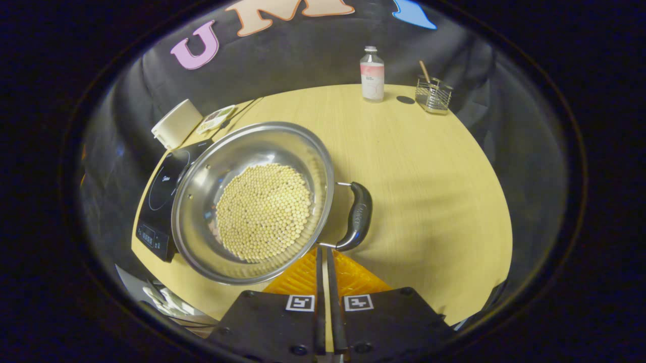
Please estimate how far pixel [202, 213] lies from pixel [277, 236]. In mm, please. I get 166 millimetres.
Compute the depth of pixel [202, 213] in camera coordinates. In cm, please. Looks like 24.0 centimetres.
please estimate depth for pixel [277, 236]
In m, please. I'd say 0.221 metres.
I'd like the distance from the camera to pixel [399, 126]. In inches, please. About 12.1 inches from the camera.
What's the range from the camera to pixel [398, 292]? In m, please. Maybe 0.061 metres.
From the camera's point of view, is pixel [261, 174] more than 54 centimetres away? No
